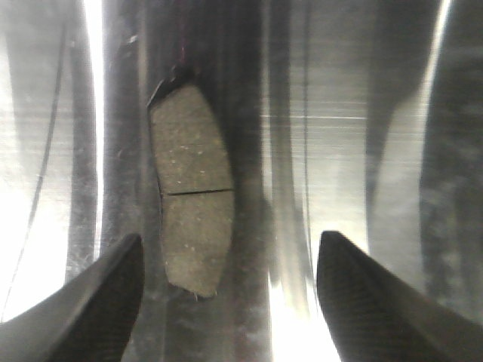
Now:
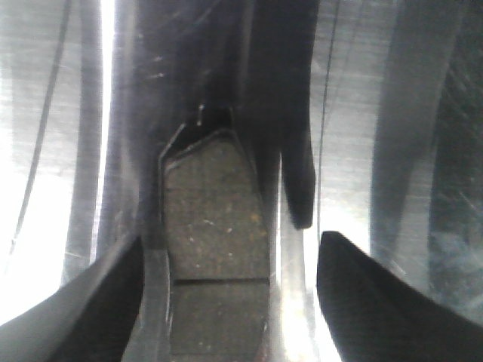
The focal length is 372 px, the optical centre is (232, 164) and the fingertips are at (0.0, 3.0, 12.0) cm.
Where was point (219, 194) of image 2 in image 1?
[190, 125]
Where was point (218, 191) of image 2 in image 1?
[189, 123]
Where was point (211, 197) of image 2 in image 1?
[185, 128]
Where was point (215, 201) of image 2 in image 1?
[188, 131]
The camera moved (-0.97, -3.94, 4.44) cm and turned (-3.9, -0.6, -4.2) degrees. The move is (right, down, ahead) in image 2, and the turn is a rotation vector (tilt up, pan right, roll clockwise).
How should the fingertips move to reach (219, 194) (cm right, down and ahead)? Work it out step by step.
Match in image 1: (190, 125)
Lens distortion: small
Without the rotation = (190, 125) rotated by (3.9, 0.6, 4.2) degrees = (197, 96)
Disparity in y = 96 - 194 = -98 px
Pixels from centre = 96 - 164 = -68 px
Depth = (focal length * move down - pixels from centre * move ahead) / disparity = (372 * (-3.94) - (-68) * 4.44) / (-98) = (-1465.68 - (-301.92)) / (-98) = -1163.76 / (-98) = 11.9 cm
Right of the camera = (x - centre x) * depth / focal length = (219 - 232) * 11.9 / 372 = -0.4 cm
Down from the camera = (y - centre y) * depth / focal length = (194 - 164) * 11.9 / 372 = 1.0 cm
Offset = (right, down, depth) - fingertips = (-0.4, 1.0, 11.9) - (0.0, 3.0, 12.0) = (-0.4, -2.0, -0.1) cm
Between the fingers? no
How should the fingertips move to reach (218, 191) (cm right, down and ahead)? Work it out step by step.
Match in image 1: (189, 123)
Lens distortion: small
Without the rotation = (189, 123) rotated by (3.9, 0.6, 4.2) degrees = (197, 94)
Disparity in y = 94 - 191 = -97 px
Pixels from centre = 94 - 164 = -70 px
Depth = (focal length * move down - pixels from centre * move ahead) / disparity = (372 * (-3.94) - (-70) * 4.44) / (-97) = (-1465.68 - (-310.8)) / (-97) = -1154.88 / (-97) = 11.9 cm
Right of the camera = (x - centre x) * depth / focal length = (218 - 232) * 11.9 / 372 = -0.4 cm
Down from the camera = (y - centre y) * depth / focal length = (191 - 164) * 11.9 / 372 = 0.9 cm
Offset = (right, down, depth) - fingertips = (-0.4, 0.9, 11.9) - (0.0, 3.0, 12.0) = (-0.4, -2.1, -0.1) cm
Between the fingers? no
